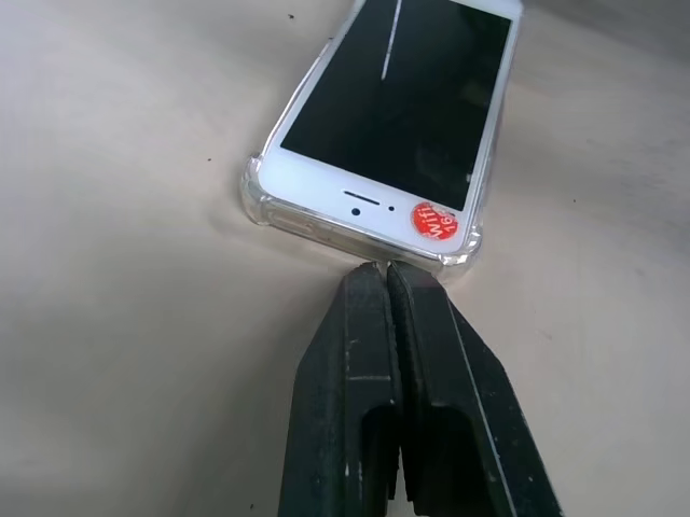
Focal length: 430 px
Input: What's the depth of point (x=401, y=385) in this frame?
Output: Close to 0.060 m.
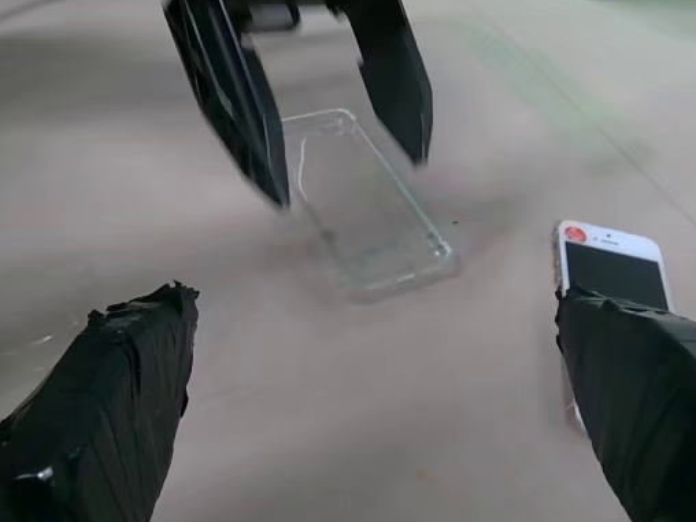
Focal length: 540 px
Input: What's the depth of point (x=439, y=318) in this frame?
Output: Close to 0.235 m.
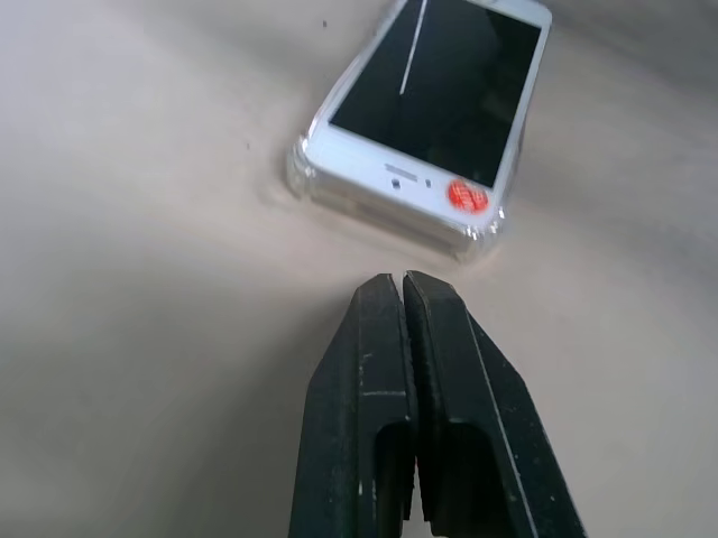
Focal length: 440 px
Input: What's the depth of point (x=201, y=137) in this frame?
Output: Close to 0.121 m.
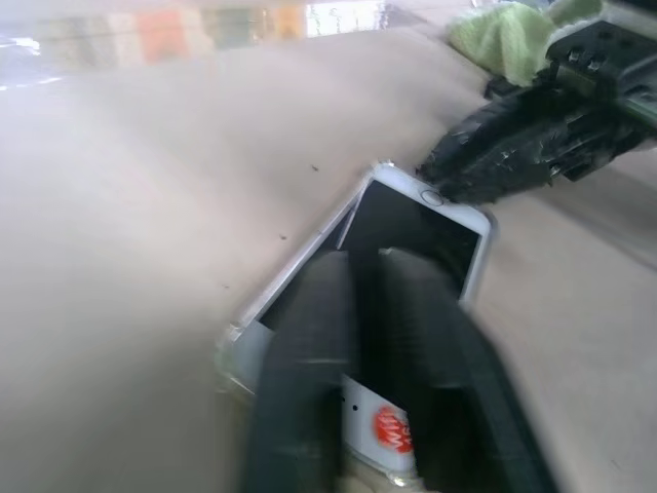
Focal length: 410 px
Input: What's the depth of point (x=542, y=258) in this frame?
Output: Close to 0.167 m.
